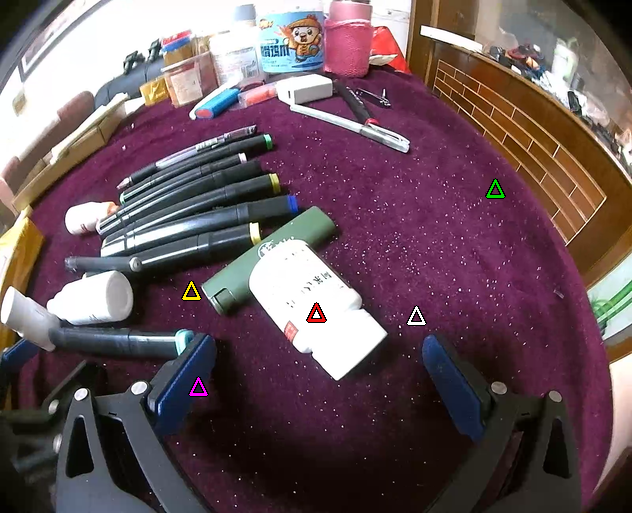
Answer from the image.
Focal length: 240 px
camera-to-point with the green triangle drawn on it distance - 5.9 in
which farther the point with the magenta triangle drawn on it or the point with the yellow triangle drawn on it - the point with the yellow triangle drawn on it
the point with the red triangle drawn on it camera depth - 3.4 in
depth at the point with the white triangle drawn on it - 4.7 in
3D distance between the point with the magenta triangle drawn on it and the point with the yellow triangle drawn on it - 2.4 in
